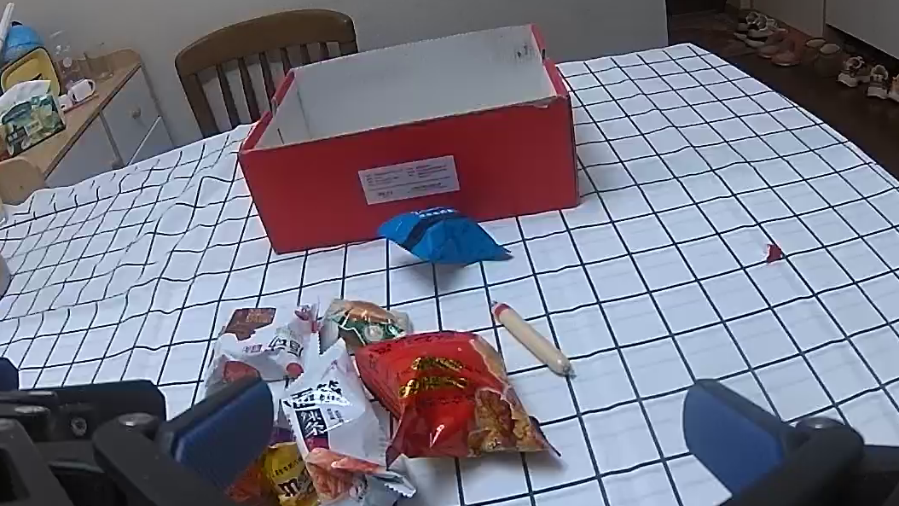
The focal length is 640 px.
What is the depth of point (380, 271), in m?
0.51
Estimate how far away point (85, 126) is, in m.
0.96
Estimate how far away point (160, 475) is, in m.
0.07
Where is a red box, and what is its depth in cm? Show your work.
Pixel: (463, 121)
Edges: (240, 165), (571, 111)
Size in pixels = √((571 - 240)² + (165 - 111)²) = 335 px
Physical size ≈ 26.9 cm
Depth = focal length × physical size / size in pixels = 640 × 26.9 / 335 = 51.4 cm
